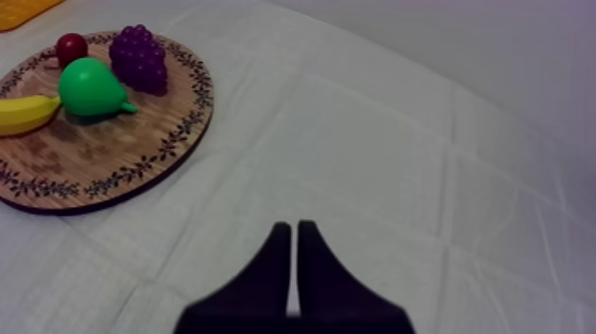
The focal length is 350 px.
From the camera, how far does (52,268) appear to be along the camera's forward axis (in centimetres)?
22.3

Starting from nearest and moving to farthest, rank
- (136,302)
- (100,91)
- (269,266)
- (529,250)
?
(269,266) < (136,302) < (100,91) < (529,250)

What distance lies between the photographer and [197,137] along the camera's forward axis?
34.0 cm

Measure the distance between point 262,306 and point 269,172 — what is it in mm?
287

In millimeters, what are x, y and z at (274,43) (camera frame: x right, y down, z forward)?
(-53, -197, 516)

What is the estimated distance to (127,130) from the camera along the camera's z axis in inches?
13.00

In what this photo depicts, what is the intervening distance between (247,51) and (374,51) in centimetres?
22.8

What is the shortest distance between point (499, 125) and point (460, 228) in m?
0.28

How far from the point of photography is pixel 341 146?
15.67 inches

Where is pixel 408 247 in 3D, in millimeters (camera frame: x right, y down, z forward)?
(99, 78, 325)

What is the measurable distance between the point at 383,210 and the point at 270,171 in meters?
0.12

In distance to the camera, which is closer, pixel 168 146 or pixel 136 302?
pixel 136 302

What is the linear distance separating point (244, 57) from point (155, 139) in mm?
203

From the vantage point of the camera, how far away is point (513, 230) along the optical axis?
1.234ft

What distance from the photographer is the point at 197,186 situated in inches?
12.32

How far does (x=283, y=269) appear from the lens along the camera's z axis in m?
0.09

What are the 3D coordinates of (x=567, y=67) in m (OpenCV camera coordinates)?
(0.504, -0.197, 0.511)

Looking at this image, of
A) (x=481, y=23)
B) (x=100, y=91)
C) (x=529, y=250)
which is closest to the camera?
(x=100, y=91)

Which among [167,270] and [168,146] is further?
[168,146]

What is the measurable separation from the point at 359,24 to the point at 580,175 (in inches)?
20.73

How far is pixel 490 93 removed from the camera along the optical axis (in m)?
0.59

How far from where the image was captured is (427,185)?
39.2 centimetres

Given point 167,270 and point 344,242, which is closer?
point 167,270
